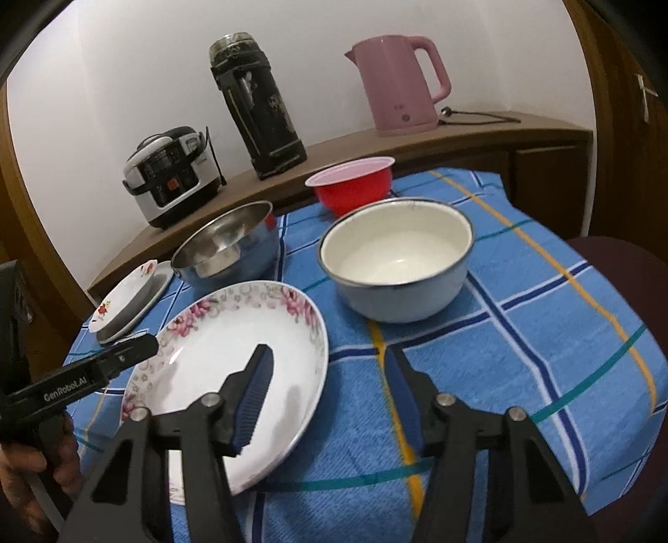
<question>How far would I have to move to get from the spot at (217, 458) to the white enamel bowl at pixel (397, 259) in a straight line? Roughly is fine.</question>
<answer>0.18 m</answer>
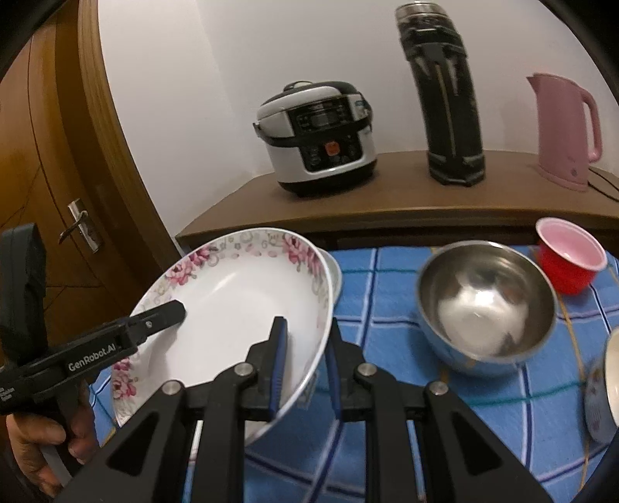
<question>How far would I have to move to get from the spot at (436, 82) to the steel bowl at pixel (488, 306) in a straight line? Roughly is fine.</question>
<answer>0.30 m</answer>
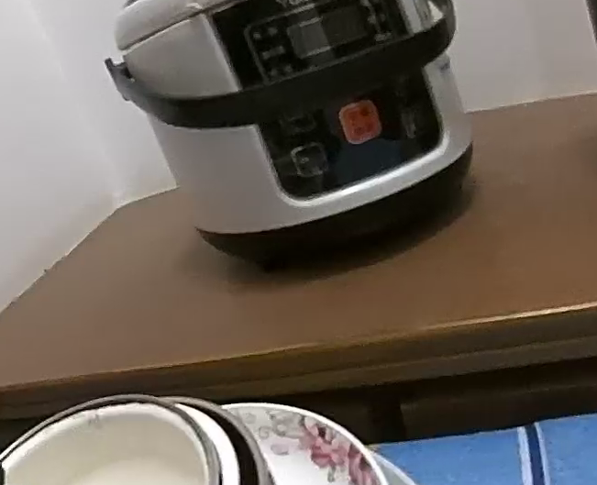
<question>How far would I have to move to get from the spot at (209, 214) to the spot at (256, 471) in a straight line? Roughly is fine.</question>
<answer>0.22 m</answer>
